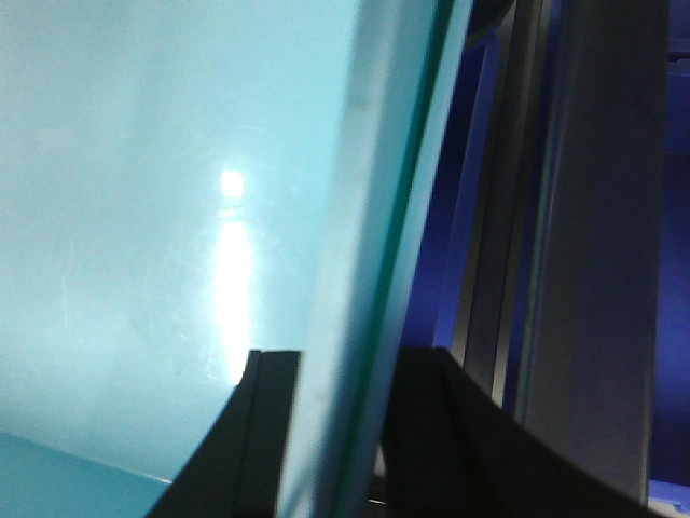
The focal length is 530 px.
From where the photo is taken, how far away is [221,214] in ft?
0.632

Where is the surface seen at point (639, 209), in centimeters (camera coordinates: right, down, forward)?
(10.8, -1.2, 19.8)

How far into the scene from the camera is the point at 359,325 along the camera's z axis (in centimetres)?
7.9

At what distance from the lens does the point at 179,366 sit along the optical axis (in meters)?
0.198

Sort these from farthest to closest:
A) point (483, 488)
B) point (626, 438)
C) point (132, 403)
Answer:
point (132, 403), point (626, 438), point (483, 488)

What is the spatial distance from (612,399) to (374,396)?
13.1cm

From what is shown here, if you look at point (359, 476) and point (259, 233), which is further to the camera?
point (259, 233)

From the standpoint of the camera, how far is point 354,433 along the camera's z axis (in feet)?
0.265

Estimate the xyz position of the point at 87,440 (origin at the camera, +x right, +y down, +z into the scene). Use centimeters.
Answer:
(-9.9, 7.7, 20.9)

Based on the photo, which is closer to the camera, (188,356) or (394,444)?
(394,444)

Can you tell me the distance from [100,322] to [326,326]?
158mm

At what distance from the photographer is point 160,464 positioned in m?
0.205

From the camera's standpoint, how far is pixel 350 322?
7.8cm

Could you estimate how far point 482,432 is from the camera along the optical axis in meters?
0.079

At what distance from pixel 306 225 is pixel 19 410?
0.137m

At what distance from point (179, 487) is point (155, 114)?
0.160 m

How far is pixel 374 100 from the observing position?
0.248 ft

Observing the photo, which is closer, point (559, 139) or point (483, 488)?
point (483, 488)

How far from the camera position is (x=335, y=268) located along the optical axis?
0.259ft

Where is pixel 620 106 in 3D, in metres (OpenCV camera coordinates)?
(0.108, -0.053, 0.212)

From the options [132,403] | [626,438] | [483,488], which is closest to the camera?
[483,488]

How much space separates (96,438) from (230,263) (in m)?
0.089

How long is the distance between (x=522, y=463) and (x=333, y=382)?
2.7 cm
